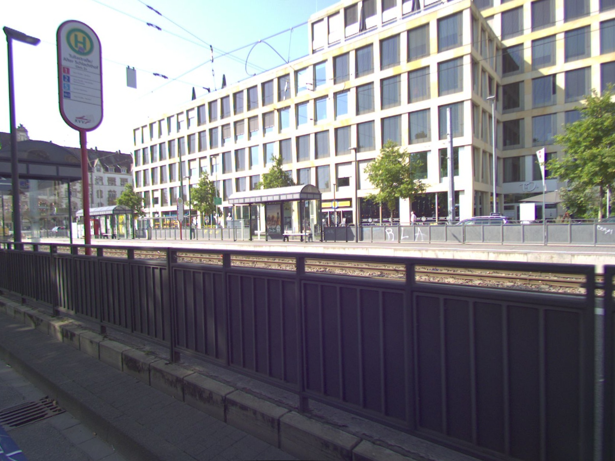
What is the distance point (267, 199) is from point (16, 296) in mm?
14877

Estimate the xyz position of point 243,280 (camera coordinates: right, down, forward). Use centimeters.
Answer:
(-118, 89, 693)

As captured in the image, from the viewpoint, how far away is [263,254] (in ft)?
57.2

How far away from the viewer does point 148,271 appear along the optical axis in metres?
8.70

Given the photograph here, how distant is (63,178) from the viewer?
922 cm

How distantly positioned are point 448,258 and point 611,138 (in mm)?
16671

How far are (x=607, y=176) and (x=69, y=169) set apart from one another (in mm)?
25736

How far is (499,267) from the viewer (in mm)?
10743

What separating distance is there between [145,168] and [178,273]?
63.8 m

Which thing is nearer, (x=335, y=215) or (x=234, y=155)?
(x=335, y=215)

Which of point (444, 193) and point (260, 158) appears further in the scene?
point (260, 158)

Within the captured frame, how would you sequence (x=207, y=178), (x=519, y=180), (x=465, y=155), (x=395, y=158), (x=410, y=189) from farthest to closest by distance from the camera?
(x=207, y=178), (x=519, y=180), (x=465, y=155), (x=395, y=158), (x=410, y=189)

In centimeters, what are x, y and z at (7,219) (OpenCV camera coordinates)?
(-512, -17, 629)

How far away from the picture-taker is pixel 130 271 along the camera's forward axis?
29.6 ft

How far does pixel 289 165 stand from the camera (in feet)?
149

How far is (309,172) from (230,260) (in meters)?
29.6

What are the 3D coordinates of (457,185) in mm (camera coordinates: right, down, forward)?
(12787, -3717, 33627)

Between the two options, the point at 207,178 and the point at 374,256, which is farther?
the point at 207,178

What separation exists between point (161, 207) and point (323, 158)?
1332 inches

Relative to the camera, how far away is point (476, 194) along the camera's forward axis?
3562 centimetres

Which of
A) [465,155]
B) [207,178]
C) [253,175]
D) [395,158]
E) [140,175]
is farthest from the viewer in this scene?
[140,175]

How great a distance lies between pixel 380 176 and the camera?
29.6 meters

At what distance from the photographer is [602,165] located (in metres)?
21.5
